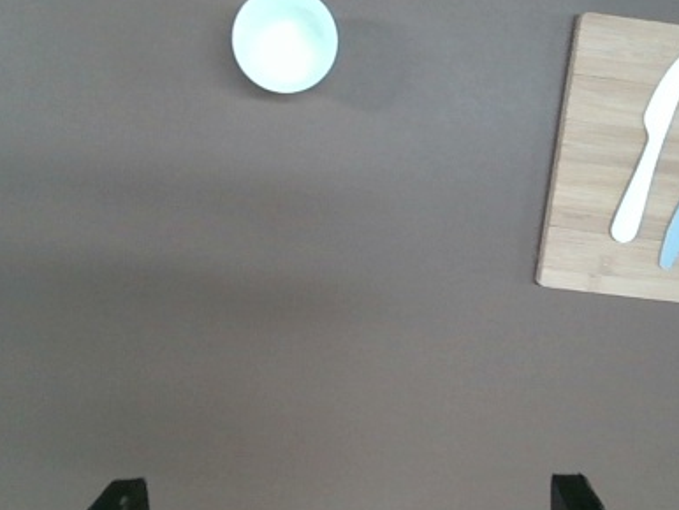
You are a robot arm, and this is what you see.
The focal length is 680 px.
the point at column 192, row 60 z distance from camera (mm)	587
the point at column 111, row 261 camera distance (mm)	624
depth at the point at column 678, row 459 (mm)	635
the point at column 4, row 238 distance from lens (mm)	625
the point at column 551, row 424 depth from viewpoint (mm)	634
